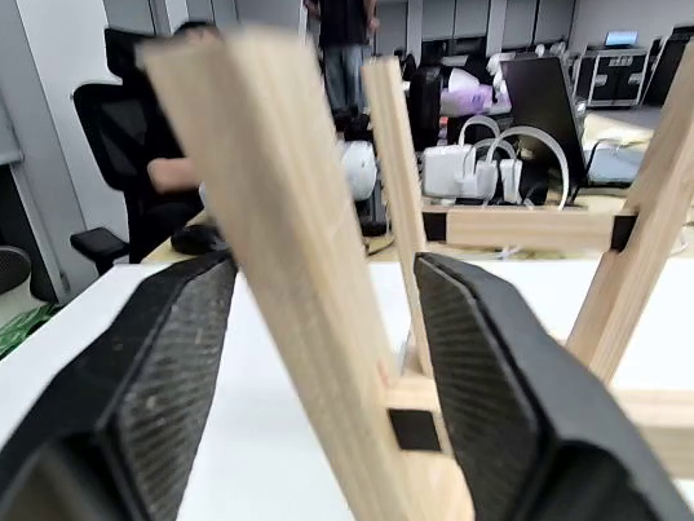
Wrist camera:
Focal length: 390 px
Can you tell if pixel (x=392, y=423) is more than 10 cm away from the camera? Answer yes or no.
yes
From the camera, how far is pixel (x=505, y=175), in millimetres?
585 mm
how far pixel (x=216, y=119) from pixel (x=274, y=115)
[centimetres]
1.1 cm
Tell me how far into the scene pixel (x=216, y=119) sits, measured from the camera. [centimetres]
7.4 cm
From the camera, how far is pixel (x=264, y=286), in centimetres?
9.1 cm
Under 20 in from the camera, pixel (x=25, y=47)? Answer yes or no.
no
